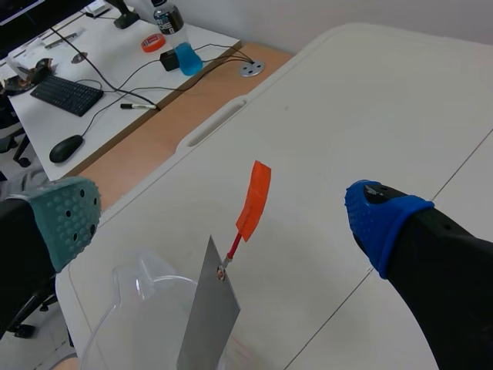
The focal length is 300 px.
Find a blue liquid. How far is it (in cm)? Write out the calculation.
Position in the image: (190, 62)
Edge pixels: (177, 46), (197, 72)
Span in the image = √((197 − 177)² + (72 − 46)²) = 33 px
True span ≈ 9.0 cm
Distance = focal length × true span ÷ span in the image = 300 × 9.0 ÷ 33 = 81.8 cm
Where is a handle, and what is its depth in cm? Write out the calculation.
Position in the image: (233, 105)
Edge pixels: (177, 152), (245, 97)
Span in the image = √((245 − 177)² + (152 − 97)²) = 87 px
True span ≈ 12.5 cm
Distance = focal length × true span ÷ span in the image = 300 × 12.5 ÷ 87 = 43.1 cm
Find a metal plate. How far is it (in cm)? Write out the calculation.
Position in the image: (249, 69)
Edge pixels: (239, 71), (264, 65)
Span in the image = √((264 − 239)² + (71 − 65)²) = 26 px
True span ≈ 7.2 cm
Distance = focal length × true span ÷ span in the image = 300 × 7.2 ÷ 26 = 83.1 cm
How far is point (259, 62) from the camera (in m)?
0.854
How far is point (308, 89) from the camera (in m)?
0.404
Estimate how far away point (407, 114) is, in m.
0.338
